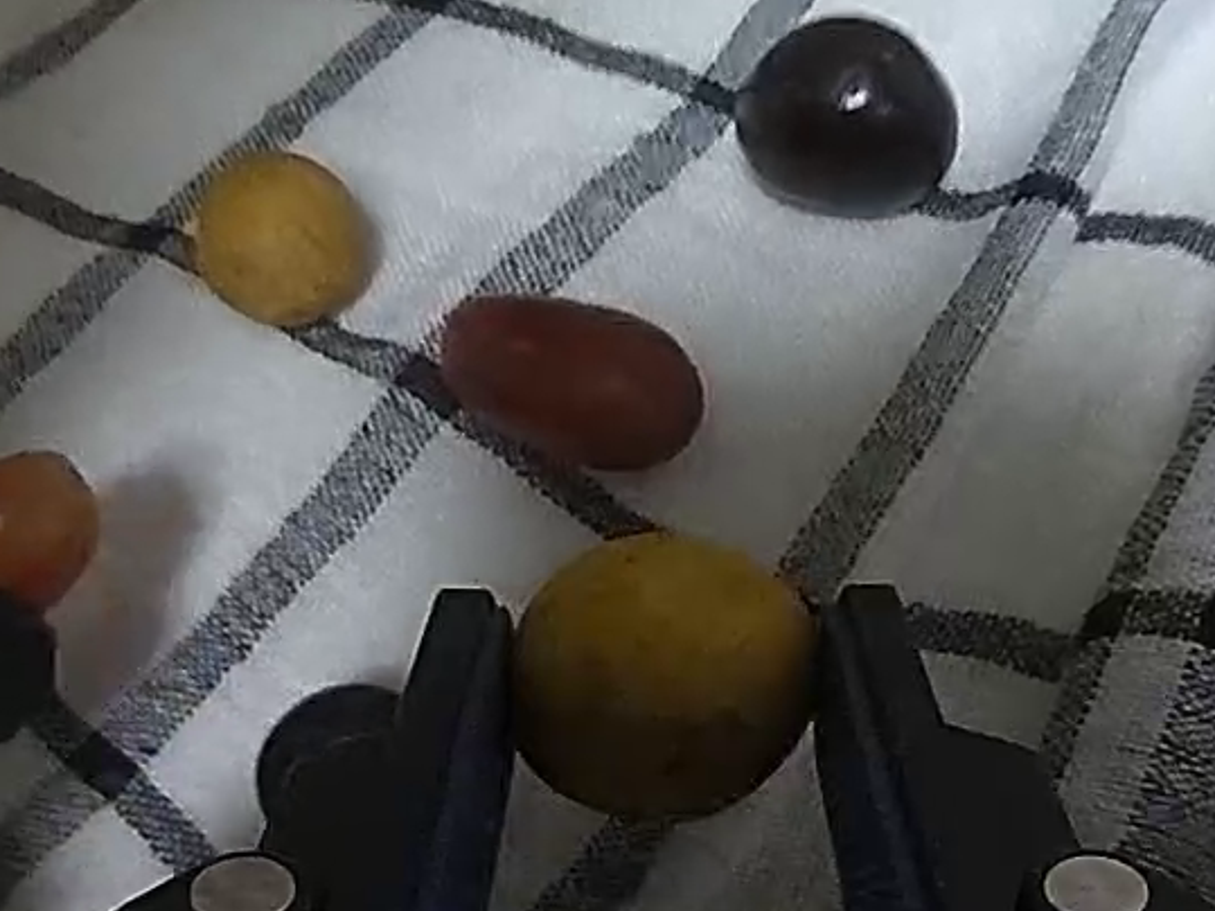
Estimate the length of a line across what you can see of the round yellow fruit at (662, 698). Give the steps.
Real size ≈ 2.5 cm
Opposite edges: (653, 823), (676, 533)
Apparent size = √((676 - 653)² + (823 - 533)²) = 291 px
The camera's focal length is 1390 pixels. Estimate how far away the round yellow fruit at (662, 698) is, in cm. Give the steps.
Depth = focal length · real size / apparent size = 1390 · 2.5 / 291 = 11.9 cm
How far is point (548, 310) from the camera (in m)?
0.166
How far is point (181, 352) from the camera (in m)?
0.181
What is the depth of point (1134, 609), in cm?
13.4
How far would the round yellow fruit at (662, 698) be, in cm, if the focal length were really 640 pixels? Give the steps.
Depth = focal length · real size / apparent size = 640 · 2.5 / 291 = 5.5 cm
